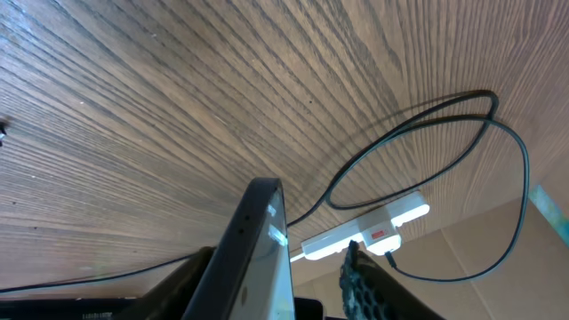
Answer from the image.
Prompt: Is the gap between the camera and the point at column 467, row 114 smaller than 17 cm?
[A] No
[B] Yes
Response: A

Prompt: From where this photo was taken, how far away is the point at column 139, row 110?
[A] 16.4 cm
[B] 10.8 cm
[C] 24.9 cm
Response: A

Prompt: Estimate the real-world distance between the point at column 148, row 252 and the point at column 172, row 187.
[A] 14.4 cm
[B] 8.5 cm
Response: A

Prompt: Which is nearest the camera out of the point at column 148, row 252 and the point at column 172, row 187?
[A] the point at column 148, row 252
[B] the point at column 172, row 187
Response: B

Prompt: How far is the point at column 157, row 14 from the point at column 251, row 277?
[A] 6.4 cm
[B] 11.6 cm
Response: B

Prompt: Give me the range from the camera to the point at column 368, row 160.
[A] 92.4 cm
[B] 16.8 cm
[C] 52.3 cm
[D] 29.6 cm
Response: D

Prompt: Please tell me the depth of the point at column 251, row 277 as seen from the camera.
[A] 3.3 cm
[B] 7.2 cm
Response: B

